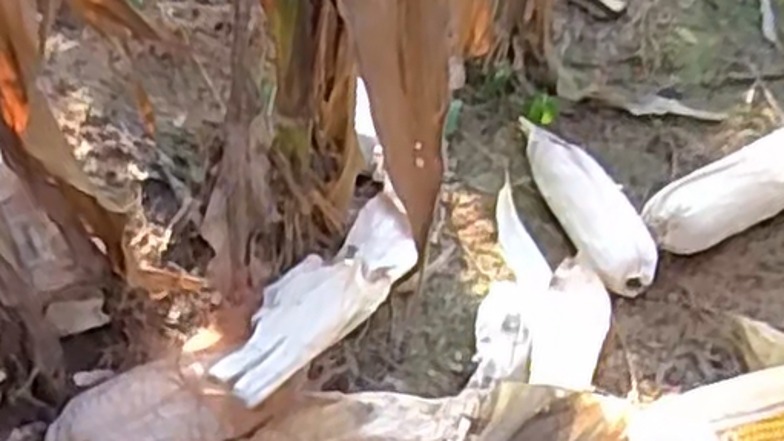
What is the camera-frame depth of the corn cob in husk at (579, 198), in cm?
96.0
